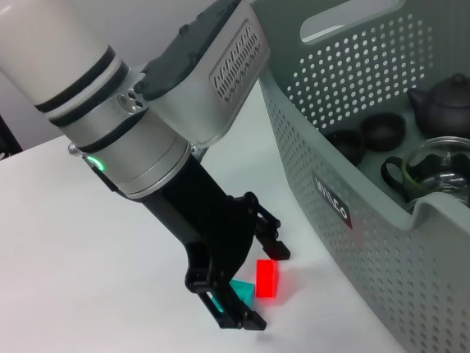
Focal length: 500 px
From this photo, how wide is the red block? Tell me briefly. Answer: Around 1.8cm across.
Based on this photo, what's the distance between the black teapot at column 463, row 98 and the red block at column 264, row 277? Tell me briefly. Answer: Approximately 26.0cm.
Let me know the depth of the red block. Tell me briefly. Answer: Depth: 41.2cm.
What is the maximum extent of the red block? Tell me briefly. Answer: Roughly 3.1cm.
